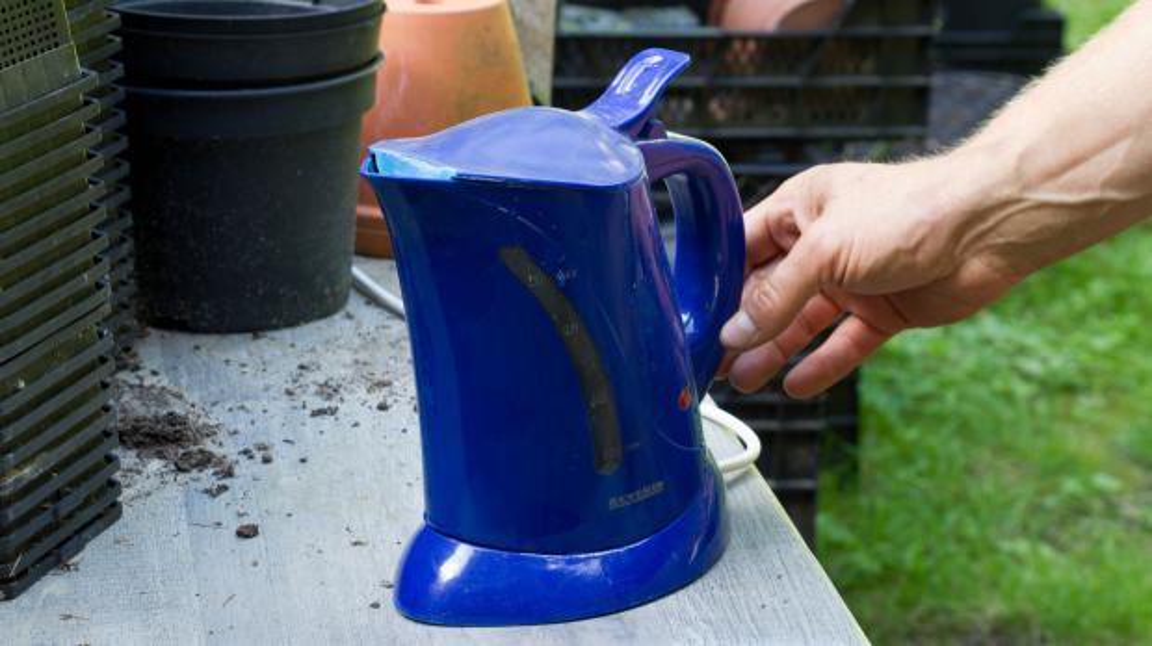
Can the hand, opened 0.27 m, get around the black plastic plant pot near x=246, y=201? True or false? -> true
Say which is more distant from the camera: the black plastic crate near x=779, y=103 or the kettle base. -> black plastic crate
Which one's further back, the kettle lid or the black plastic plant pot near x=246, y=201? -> black plastic plant pot
